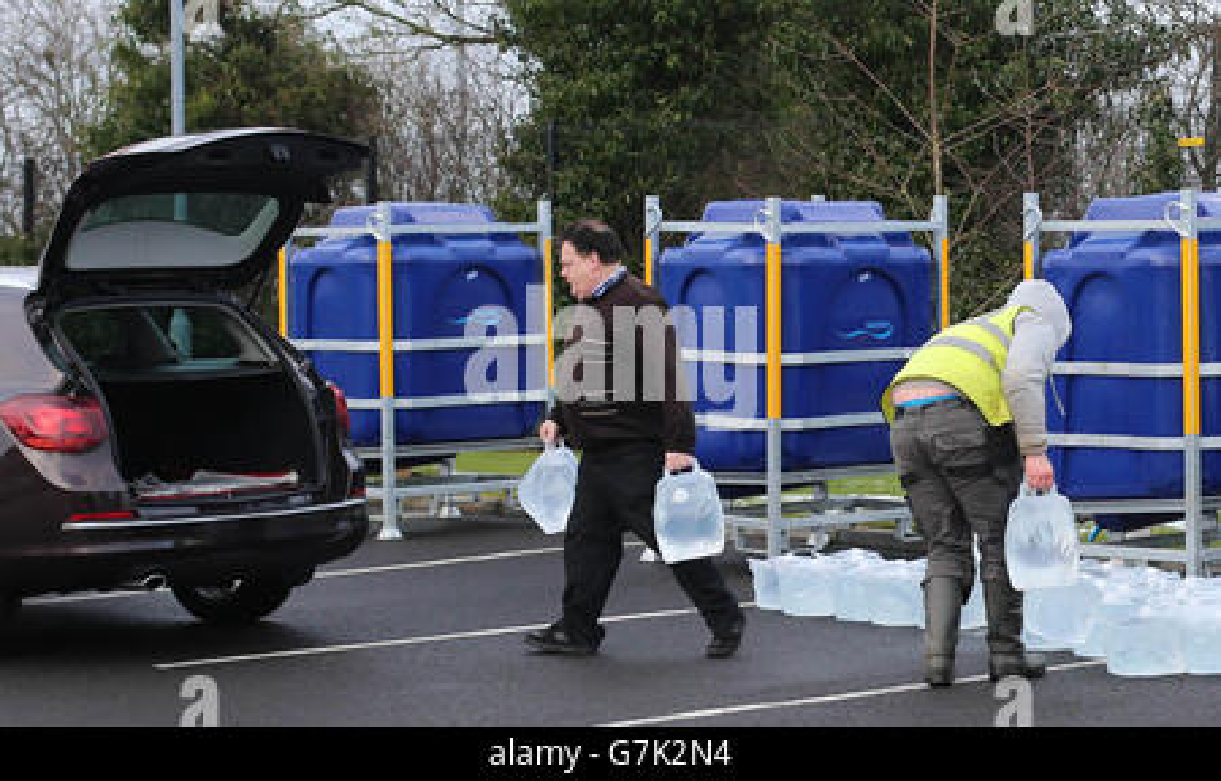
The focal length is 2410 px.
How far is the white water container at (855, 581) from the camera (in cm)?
1064.8
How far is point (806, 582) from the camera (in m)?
10.836
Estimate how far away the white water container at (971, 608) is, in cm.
1038.3
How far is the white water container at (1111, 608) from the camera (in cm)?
964.8
